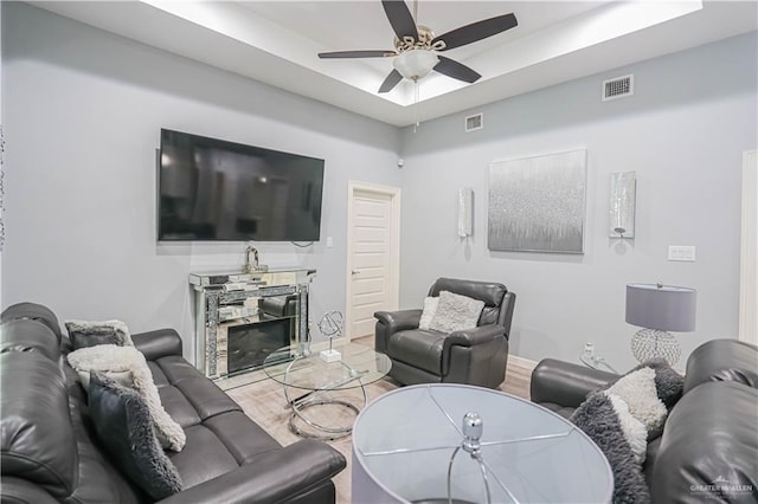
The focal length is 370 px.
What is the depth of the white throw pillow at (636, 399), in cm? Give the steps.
Opposite edges: (615, 381), (662, 425)
Real size ≈ 23.4 cm
Size in the image = √((662 - 615)² + (425 - 381)²) = 64 px
Depth = focal length × real size / size in the image = 370 × 23.4 / 64 = 135.3 cm
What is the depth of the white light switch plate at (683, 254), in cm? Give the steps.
Opposite edges: (667, 253), (696, 254)
Real size ≈ 24.4 cm
Size in the image = √((696 - 667)² + (254 - 253)²) = 29 px
Depth = focal length × real size / size in the image = 370 × 24.4 / 29 = 311.3 cm
